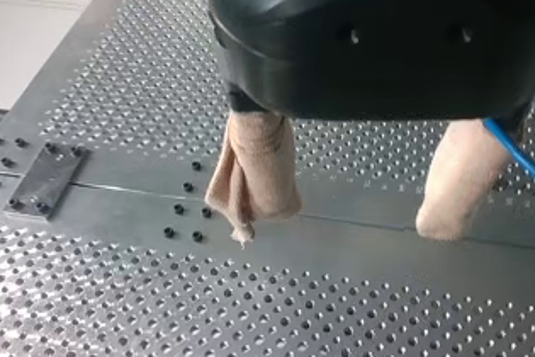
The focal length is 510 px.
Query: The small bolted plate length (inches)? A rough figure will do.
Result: Somewhere around 4 in.
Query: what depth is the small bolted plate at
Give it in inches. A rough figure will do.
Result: Depth: 22 in.
